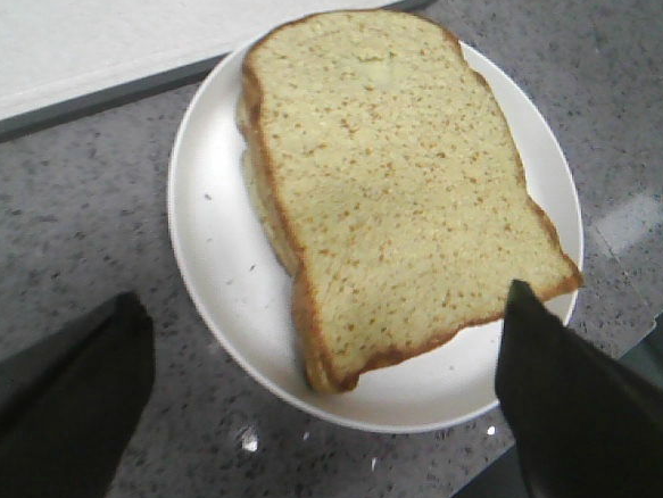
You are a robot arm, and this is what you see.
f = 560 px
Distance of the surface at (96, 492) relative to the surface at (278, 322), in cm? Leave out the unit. 13.0
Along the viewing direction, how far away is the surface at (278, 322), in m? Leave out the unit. 0.217
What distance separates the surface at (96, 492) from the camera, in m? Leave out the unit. 0.088
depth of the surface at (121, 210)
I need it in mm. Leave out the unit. 218
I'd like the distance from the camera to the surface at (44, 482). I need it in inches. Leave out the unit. 3.0
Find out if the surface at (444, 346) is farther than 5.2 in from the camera yep
